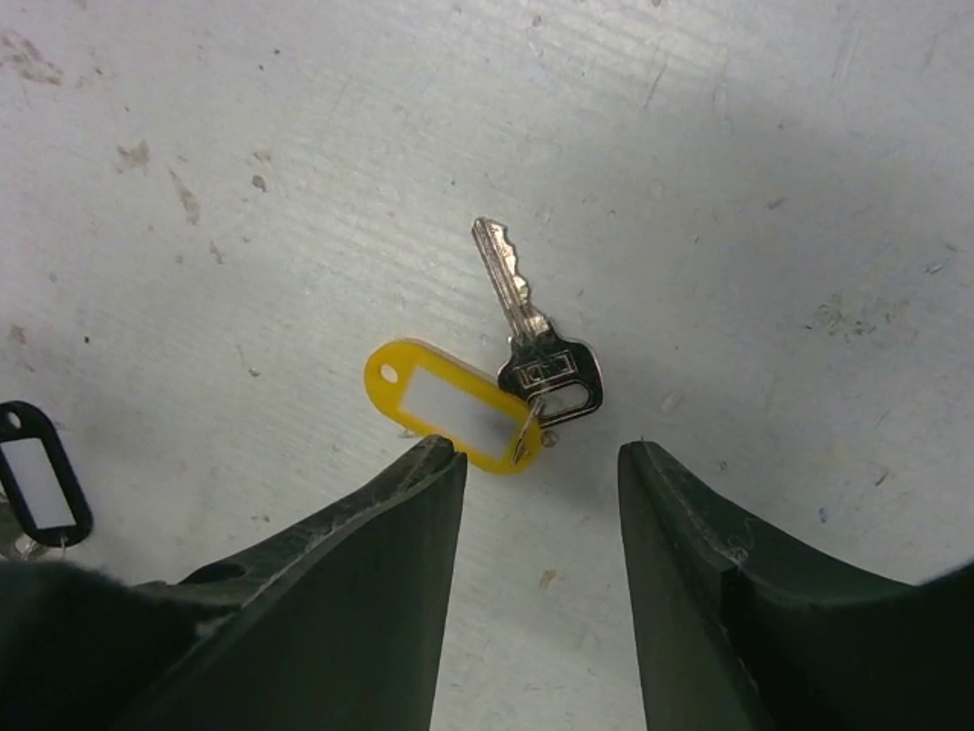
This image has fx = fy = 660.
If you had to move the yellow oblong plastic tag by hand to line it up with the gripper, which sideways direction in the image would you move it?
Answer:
right
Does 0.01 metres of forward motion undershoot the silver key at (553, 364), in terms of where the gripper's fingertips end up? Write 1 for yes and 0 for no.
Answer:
1
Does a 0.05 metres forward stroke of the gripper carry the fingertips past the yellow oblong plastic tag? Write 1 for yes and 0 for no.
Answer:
1
